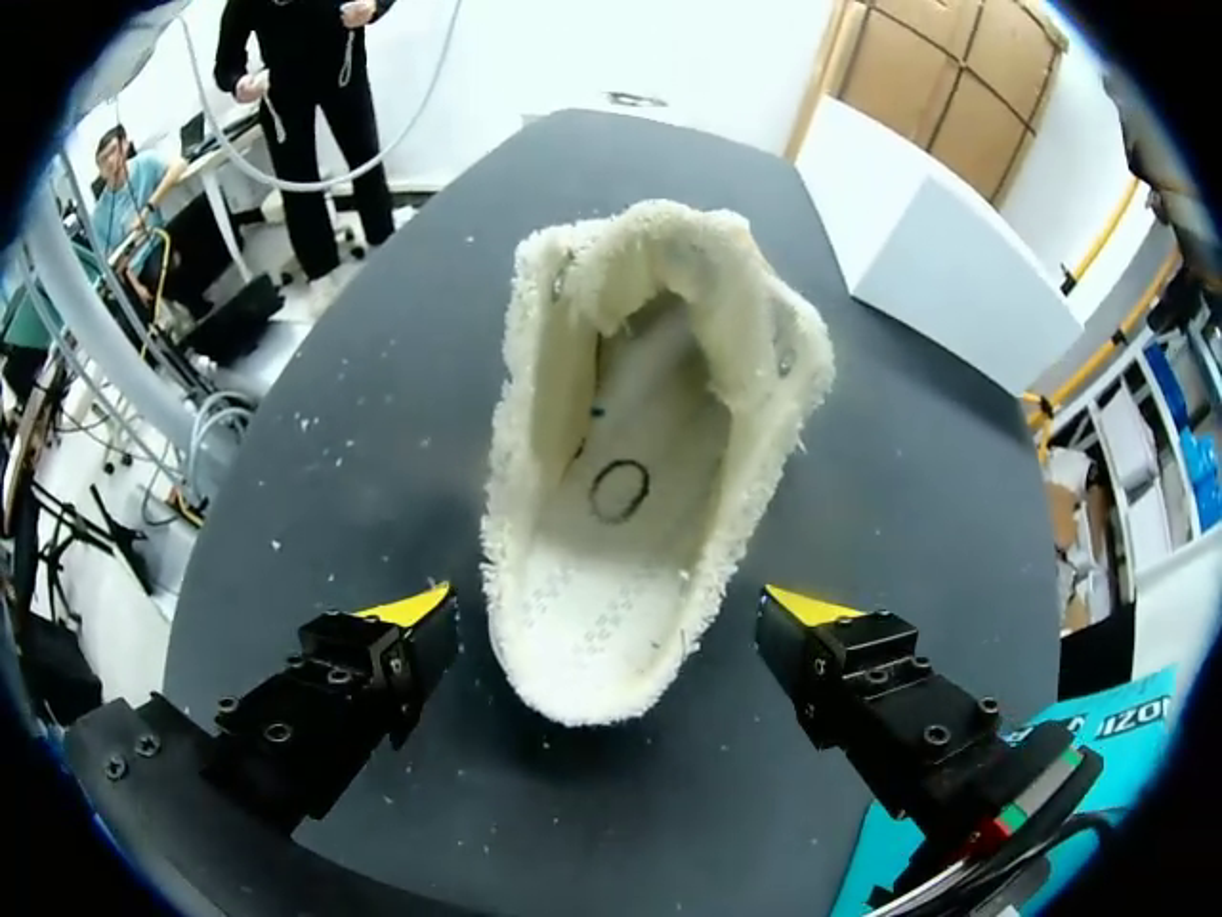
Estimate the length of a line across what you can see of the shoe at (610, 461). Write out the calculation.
Real size: about 8.2 cm
Endpoints: (491, 446), (775, 483)
Size in the image = sqrt((775 - 491)^2 + (483 - 446)^2) = 286 px
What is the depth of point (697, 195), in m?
0.337
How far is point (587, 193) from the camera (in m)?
0.308
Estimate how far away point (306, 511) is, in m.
0.153
